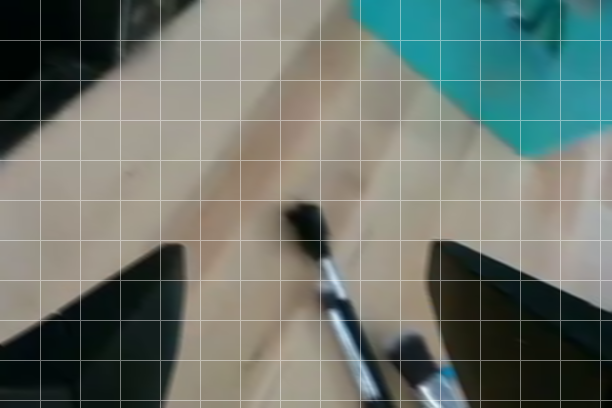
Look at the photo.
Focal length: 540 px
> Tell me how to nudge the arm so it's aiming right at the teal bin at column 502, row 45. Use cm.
12.5 cm right, 2.0 cm up
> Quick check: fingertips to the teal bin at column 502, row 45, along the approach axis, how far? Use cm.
about 22.7 cm
